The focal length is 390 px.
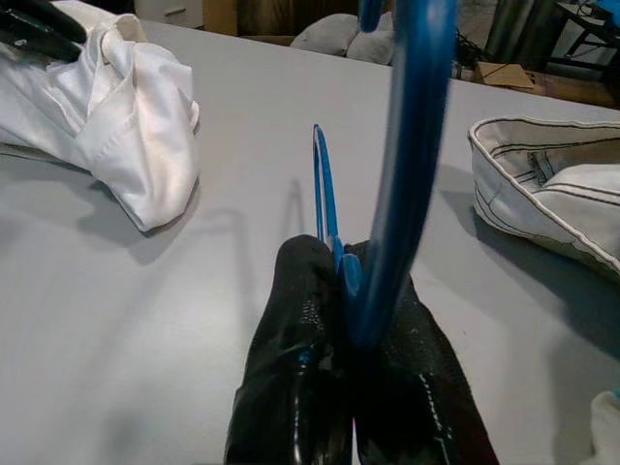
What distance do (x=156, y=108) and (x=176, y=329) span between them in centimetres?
15.7

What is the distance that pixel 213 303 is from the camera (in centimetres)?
20.9

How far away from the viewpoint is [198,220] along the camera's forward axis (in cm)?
26.1

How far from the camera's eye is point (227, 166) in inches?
12.54

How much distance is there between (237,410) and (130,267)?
18.6 cm

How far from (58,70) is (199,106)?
141 mm

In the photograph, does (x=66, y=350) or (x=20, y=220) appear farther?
(x=20, y=220)

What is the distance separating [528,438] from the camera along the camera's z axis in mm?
169

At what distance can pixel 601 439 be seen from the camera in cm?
16.9

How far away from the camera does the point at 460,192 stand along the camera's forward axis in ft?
1.076

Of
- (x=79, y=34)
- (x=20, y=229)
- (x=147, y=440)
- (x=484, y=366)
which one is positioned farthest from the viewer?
(x=79, y=34)

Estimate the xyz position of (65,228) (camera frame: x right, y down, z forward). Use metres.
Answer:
(-0.150, -0.002, 0.240)

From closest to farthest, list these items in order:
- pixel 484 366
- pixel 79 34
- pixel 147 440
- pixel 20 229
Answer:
1. pixel 147 440
2. pixel 484 366
3. pixel 20 229
4. pixel 79 34

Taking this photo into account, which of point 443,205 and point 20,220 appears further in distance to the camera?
point 443,205

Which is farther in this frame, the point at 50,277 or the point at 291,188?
the point at 291,188

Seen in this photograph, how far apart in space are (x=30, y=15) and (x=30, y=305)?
0.208 meters

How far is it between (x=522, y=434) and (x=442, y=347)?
0.480 ft

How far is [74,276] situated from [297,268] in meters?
0.185

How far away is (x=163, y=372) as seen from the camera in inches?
6.87

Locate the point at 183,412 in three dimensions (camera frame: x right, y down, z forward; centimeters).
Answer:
(-5.2, 7.5, 16.2)

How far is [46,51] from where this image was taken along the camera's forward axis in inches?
10.74

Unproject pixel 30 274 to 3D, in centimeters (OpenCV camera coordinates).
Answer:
(-14.8, 2.3, 20.8)

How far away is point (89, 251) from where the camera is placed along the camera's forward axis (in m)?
0.227
